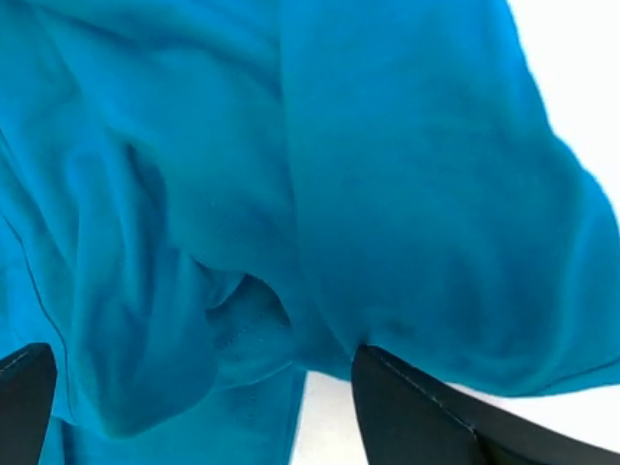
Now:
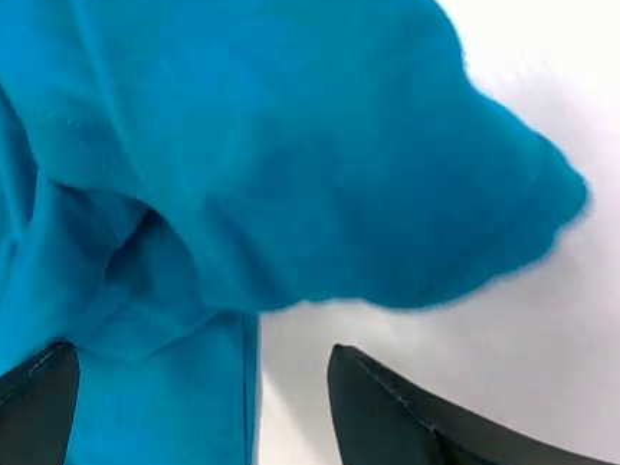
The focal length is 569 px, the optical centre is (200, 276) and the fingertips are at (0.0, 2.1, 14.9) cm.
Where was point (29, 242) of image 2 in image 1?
[148, 308]
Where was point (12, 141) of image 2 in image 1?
[139, 213]
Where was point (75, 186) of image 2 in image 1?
[214, 266]
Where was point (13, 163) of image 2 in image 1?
[139, 234]
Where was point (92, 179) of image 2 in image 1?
[236, 263]
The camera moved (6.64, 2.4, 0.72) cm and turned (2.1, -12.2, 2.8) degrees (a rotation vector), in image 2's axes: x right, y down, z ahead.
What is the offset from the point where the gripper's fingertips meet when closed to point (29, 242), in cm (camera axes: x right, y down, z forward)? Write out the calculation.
Same point in image 1: (148, 308)
Lens distortion: small
With the camera's turn undone = (148, 308) rotated by (-2.1, 12.2, -2.8) degrees = (272, 329)
Disparity in x = 272 - 29 = 243 px
Pixels from centre = 272 - 200 = 72 px
Depth = (focal length × move right - pixels from centre × move ahead) / disparity = (569 × 6.64 - 72 × 0.72) / 243 = (3778.16 - 51.84) / 243 = 3726.32 / 243 = 15.3 cm
Right of the camera = (x - centre x) × depth / focal length = (29 - 200) × 15.3 / 569 = -4.6 cm
Down from the camera = (y - centre y) × depth / focal length = (242 - 276) × 15.3 / 569 = -0.9 cm
From the fingertips = (right, down, depth) - fingertips = (-4.6, -0.9, 15.3) - (0.0, 2.1, 14.9) = (-4.6, -3.0, 0.4) cm
Would closing now pinch that exact spot? no
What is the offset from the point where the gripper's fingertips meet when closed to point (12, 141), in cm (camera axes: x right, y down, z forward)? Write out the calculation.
Same point in image 1: (139, 213)
Lens distortion: small
With the camera's turn undone = (139, 213) rotated by (-2.1, 12.2, -2.8) degrees = (258, 234)
Disparity in x = 258 - 12 = 246 px
Pixels from centre = 258 - 200 = 58 px
Depth = (focal length × move right - pixels from centre × move ahead) / disparity = (569 × 6.64 - 58 × 0.72) / 246 = (3778.16 - 41.76) / 246 = 3736.4 / 246 = 15.2 cm
Right of the camera = (x - centre x) × depth / focal length = (12 - 200) × 15.2 / 569 = -5.0 cm
Down from the camera = (y - centre y) × depth / focal length = (141 - 276) × 15.2 / 569 = -3.6 cm
From the fingertips = (right, down, depth) - fingertips = (-5.0, -3.6, 15.2) - (0.0, 2.1, 14.9) = (-5.0, -5.7, 0.3) cm
Would closing now pinch that exact spot? no
